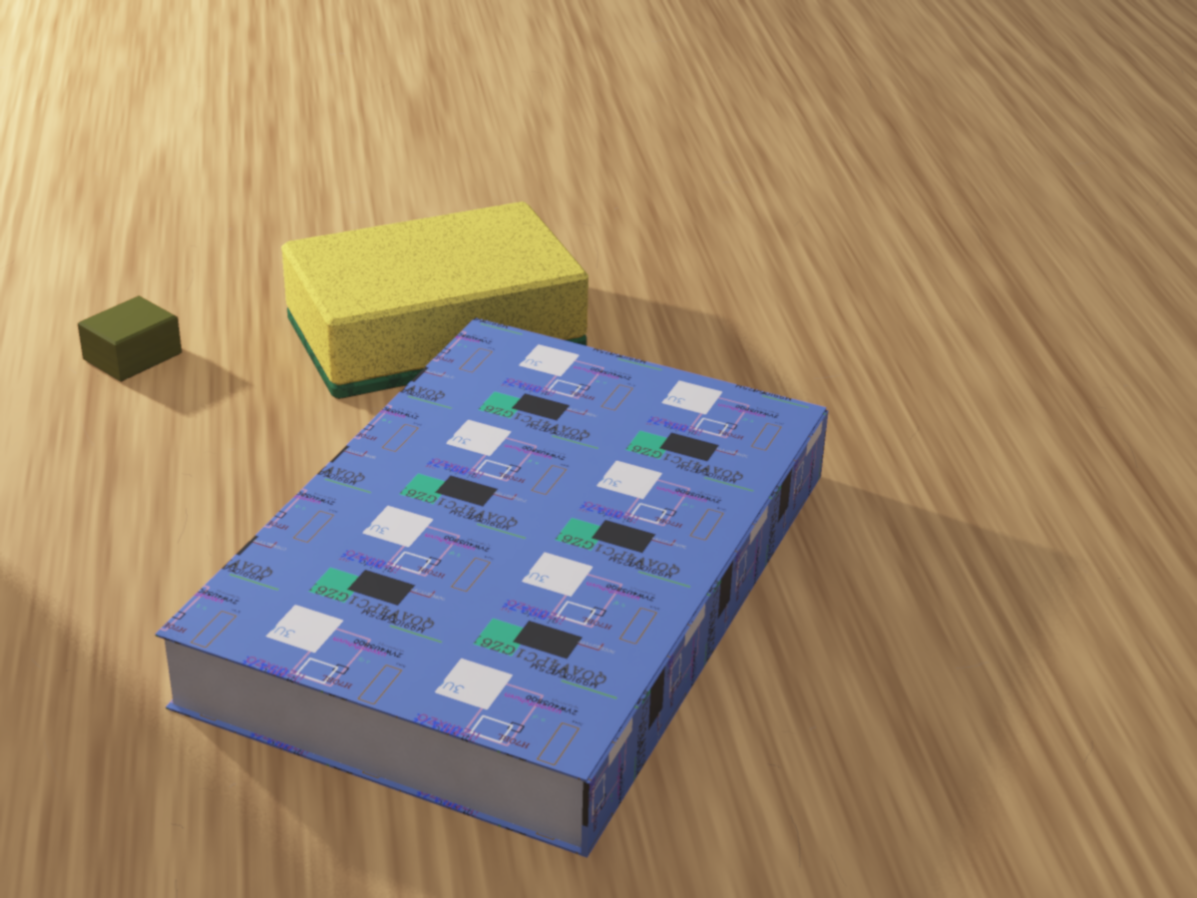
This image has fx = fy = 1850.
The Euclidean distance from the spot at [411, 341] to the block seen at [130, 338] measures 11.2 cm.
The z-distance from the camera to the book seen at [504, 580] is 59.3 cm.
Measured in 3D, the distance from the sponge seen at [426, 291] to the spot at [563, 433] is 10.6 cm.
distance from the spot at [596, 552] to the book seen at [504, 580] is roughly 3.3 cm
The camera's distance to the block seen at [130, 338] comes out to 73.4 cm.
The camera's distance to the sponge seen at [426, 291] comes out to 73.4 cm.
